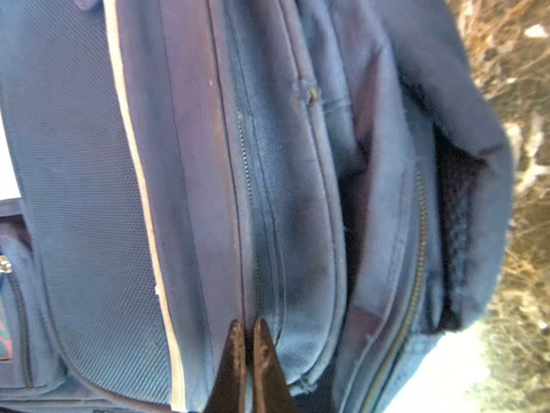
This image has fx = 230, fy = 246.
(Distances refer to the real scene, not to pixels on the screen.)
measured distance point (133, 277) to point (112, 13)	4.5 inches
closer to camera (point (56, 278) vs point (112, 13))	Point (112, 13)
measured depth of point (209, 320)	4.5 inches
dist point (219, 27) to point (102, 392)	7.8 inches
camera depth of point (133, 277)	4.8 inches
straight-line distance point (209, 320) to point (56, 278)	4.1 inches
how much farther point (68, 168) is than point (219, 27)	1.6 inches
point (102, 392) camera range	5.4 inches
